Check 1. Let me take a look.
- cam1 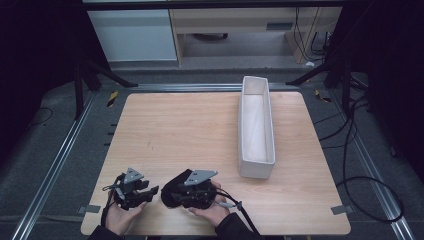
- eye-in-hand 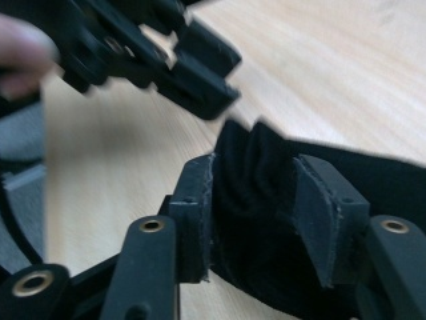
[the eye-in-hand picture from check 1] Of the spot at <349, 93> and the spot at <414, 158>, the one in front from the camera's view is the spot at <414, 158>.
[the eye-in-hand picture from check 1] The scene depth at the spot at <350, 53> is 0.22 metres.
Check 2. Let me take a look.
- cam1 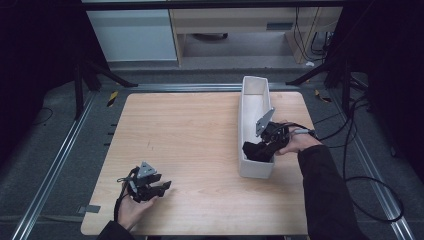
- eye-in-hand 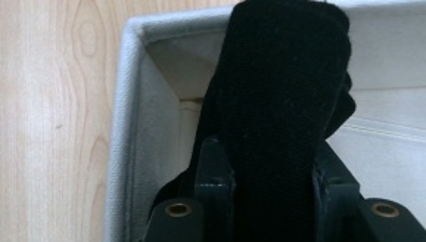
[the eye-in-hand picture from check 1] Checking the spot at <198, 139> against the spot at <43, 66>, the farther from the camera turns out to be the spot at <198, 139>.
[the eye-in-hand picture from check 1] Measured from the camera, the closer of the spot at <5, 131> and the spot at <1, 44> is the spot at <1, 44>.
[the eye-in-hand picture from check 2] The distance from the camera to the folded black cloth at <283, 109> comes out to 0.08 metres.
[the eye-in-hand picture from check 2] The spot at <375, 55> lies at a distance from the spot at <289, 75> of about 0.08 metres.
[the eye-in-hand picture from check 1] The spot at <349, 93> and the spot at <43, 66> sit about 0.18 metres from each other.
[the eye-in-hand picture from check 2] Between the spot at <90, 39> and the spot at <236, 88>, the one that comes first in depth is the spot at <236, 88>.
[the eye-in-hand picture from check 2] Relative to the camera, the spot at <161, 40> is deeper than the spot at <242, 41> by 0.02 metres.
